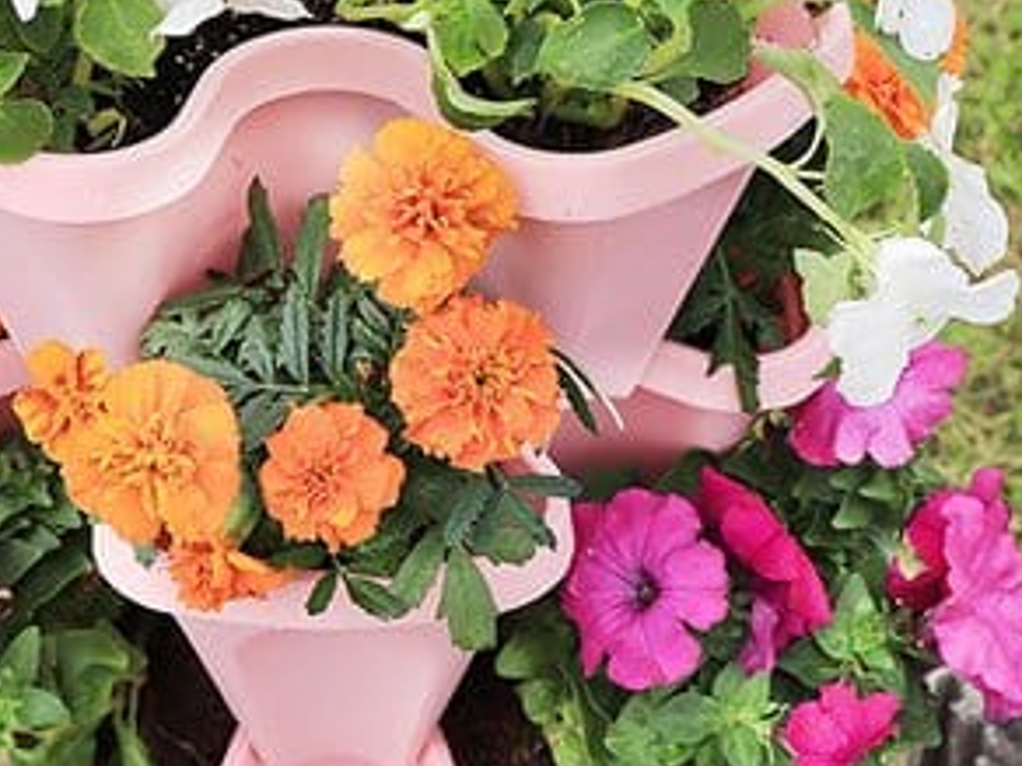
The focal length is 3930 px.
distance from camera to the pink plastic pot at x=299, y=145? 111.9 cm
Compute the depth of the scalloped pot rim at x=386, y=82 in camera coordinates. 109.5 cm
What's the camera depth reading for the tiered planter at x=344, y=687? 123.4 cm
